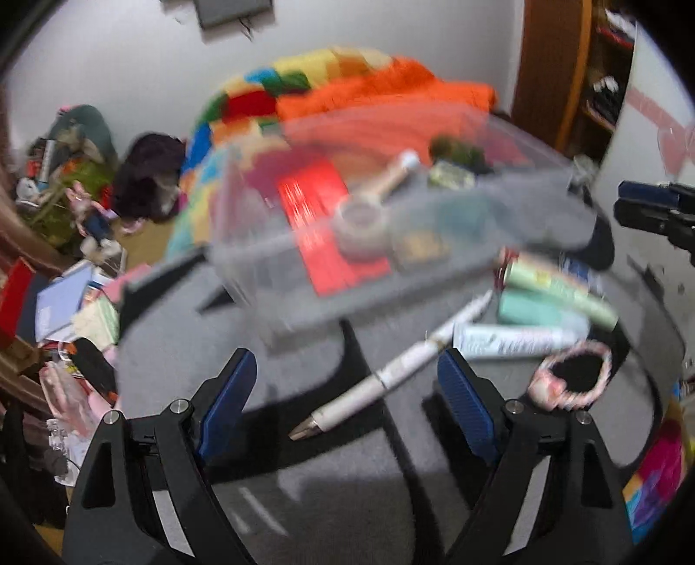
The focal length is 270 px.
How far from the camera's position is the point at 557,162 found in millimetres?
154

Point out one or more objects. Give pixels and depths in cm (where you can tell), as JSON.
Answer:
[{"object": "white pen", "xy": [391, 376], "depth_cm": 12.9}, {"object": "clear plastic bin", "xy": [261, 261]}, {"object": "grey blanket", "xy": [348, 500], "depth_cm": 9.6}, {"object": "red packet", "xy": [326, 217]}]

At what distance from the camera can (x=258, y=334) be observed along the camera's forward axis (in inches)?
6.24

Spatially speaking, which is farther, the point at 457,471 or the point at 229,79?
the point at 229,79

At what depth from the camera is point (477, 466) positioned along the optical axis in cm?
9.9

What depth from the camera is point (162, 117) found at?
1088mm

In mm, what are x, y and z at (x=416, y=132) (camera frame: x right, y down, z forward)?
(73, -156, 244)

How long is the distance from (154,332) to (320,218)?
0.160 metres

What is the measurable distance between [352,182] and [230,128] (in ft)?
1.706

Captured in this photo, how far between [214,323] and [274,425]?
80mm

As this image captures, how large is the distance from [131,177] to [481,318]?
94.2 cm

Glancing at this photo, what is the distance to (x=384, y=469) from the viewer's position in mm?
106

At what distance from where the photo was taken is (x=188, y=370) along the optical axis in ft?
0.470

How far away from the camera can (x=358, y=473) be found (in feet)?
0.347

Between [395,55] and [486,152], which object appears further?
[395,55]

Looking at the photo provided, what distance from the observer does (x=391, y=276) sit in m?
0.155

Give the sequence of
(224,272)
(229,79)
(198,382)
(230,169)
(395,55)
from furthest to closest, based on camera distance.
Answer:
(395,55)
(229,79)
(230,169)
(198,382)
(224,272)

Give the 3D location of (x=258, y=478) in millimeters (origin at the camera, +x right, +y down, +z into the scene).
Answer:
(-46, 101, 104)
